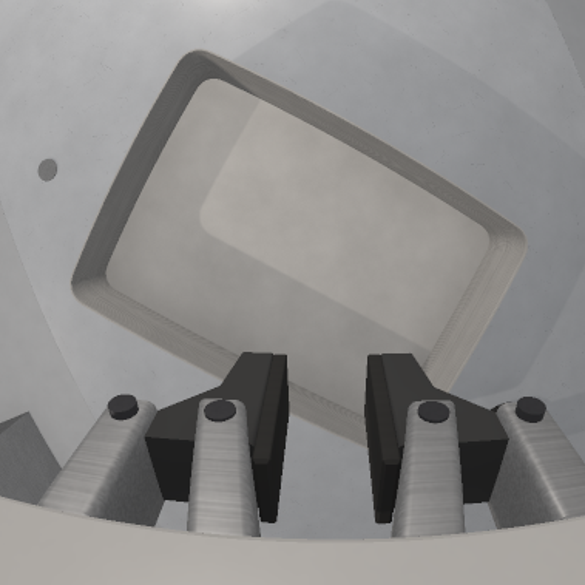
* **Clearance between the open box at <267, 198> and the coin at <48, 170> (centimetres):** 10.6 cm
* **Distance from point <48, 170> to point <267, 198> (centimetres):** 25.8 cm
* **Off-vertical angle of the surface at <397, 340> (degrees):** 90 degrees
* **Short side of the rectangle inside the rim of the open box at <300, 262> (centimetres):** 25.5 cm
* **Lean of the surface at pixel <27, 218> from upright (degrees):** 90 degrees
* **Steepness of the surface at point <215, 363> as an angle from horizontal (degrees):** 90 degrees
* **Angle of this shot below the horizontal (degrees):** 81 degrees
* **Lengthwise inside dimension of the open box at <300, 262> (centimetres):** 36.5 cm
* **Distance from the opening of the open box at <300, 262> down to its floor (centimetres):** 8.7 cm
